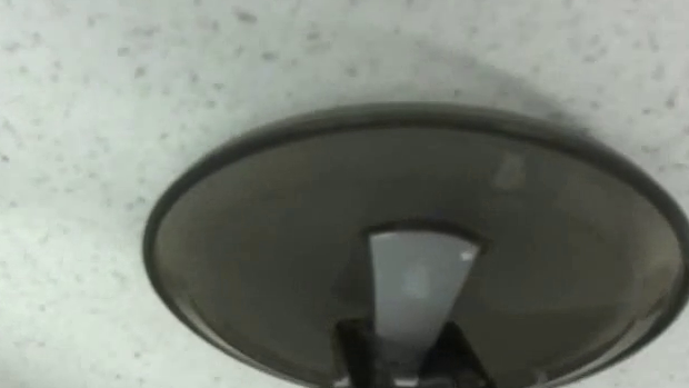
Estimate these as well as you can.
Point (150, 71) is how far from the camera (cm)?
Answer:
16.2 cm from the camera.
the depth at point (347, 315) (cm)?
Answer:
Around 18.6 cm.
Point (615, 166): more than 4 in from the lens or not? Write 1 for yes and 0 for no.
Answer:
1
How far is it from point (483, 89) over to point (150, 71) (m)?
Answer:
Roughly 0.065 m in a straight line.
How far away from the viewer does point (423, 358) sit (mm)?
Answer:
Close to 166 mm.
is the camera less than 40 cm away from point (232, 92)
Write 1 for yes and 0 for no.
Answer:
1
